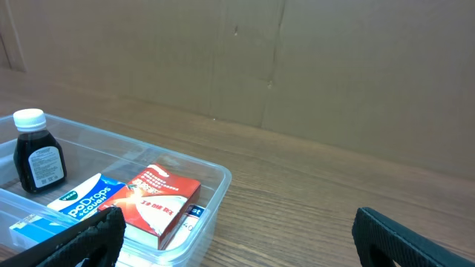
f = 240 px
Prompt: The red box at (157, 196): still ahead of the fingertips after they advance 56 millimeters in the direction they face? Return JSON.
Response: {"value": true}

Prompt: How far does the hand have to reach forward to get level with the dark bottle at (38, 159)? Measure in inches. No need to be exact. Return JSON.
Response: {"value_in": 8}

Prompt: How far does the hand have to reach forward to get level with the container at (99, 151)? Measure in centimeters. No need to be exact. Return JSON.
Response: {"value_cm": 22}

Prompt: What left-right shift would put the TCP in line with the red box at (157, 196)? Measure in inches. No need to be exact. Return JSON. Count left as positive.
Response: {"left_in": 3}

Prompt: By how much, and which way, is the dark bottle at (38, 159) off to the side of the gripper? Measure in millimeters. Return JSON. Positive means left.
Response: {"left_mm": 261}

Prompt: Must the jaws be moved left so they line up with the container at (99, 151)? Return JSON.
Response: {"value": true}

